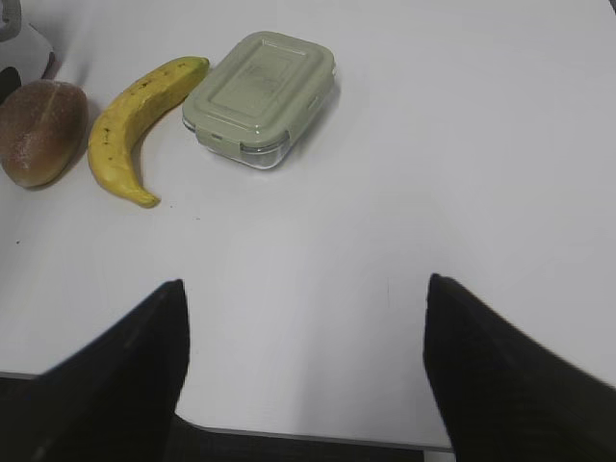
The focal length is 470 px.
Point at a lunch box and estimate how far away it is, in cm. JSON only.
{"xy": [263, 93], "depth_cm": 41.7}
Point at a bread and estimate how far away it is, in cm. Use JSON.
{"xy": [40, 130], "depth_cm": 41.6}
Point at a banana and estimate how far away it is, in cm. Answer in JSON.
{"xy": [135, 121], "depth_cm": 45.4}
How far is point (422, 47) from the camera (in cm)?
53.5
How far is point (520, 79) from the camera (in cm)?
49.7
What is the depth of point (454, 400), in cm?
10.2
